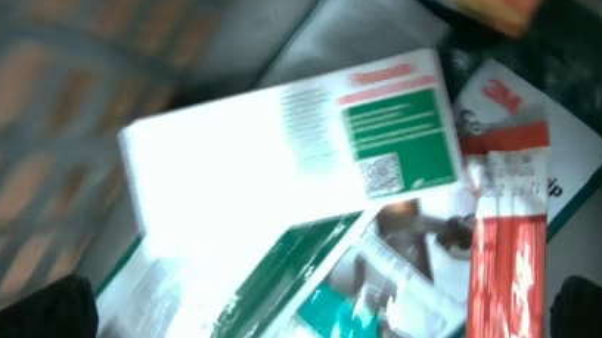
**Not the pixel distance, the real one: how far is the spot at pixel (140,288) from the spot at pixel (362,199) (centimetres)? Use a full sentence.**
The spot at pixel (362,199) lies at a distance from the spot at pixel (140,288) of about 11.5 centimetres.

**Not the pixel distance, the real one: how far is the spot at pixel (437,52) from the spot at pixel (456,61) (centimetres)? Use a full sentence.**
The spot at pixel (456,61) lies at a distance from the spot at pixel (437,52) of about 0.8 centimetres.

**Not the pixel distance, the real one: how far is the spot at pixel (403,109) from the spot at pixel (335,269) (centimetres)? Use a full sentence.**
The spot at pixel (335,269) lies at a distance from the spot at pixel (403,109) of about 7.4 centimetres.

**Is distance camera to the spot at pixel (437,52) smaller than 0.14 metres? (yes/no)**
no

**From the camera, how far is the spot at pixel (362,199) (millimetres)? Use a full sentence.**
Relative to the camera, the spot at pixel (362,199) sits at a depth of 171 millimetres.

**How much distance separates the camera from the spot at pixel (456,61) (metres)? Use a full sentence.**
From where the picture was taken, the spot at pixel (456,61) is about 0.188 metres away.

